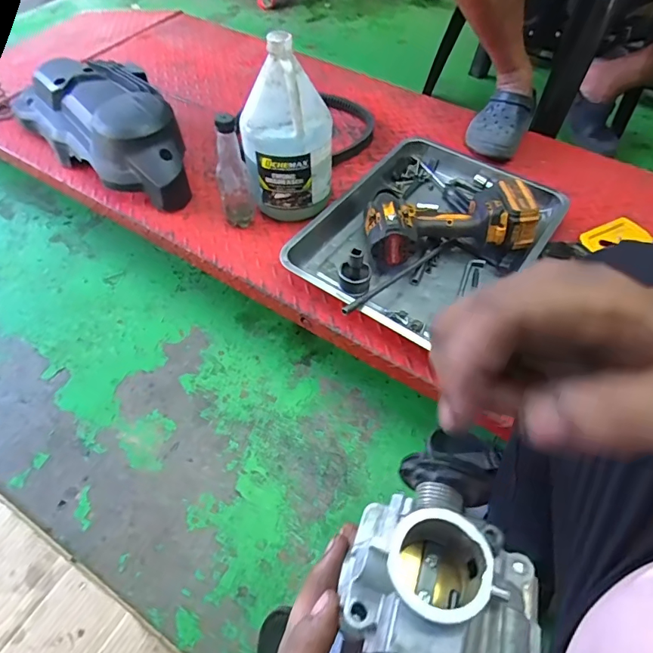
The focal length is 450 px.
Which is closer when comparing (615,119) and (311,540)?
(311,540)

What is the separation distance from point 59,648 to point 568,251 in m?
0.966

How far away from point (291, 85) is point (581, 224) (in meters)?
0.609

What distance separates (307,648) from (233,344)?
72.9cm

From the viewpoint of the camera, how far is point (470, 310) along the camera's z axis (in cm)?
15.8

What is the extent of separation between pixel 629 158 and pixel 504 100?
526mm

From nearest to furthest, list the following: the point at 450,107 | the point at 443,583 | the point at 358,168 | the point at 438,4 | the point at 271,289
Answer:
the point at 443,583
the point at 271,289
the point at 358,168
the point at 450,107
the point at 438,4

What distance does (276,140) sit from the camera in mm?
708

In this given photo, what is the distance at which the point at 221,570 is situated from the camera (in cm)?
65.5

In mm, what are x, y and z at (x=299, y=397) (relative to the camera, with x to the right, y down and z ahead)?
(-47, 128, 810)

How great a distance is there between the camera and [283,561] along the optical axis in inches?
25.97

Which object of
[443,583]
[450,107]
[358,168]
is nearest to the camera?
[443,583]

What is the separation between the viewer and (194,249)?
816mm

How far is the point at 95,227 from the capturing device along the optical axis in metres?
1.031

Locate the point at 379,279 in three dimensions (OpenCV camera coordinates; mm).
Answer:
(90, -80, 768)

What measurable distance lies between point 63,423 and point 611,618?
80.7 centimetres

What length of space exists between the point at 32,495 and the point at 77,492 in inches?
2.58

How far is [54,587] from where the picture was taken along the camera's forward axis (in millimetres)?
633

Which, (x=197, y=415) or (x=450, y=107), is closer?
(x=197, y=415)

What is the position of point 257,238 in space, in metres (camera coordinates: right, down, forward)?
(-0.125, -0.160, 0.826)

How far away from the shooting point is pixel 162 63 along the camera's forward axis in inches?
47.27

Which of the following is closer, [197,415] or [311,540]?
[311,540]

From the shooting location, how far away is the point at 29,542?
662 millimetres
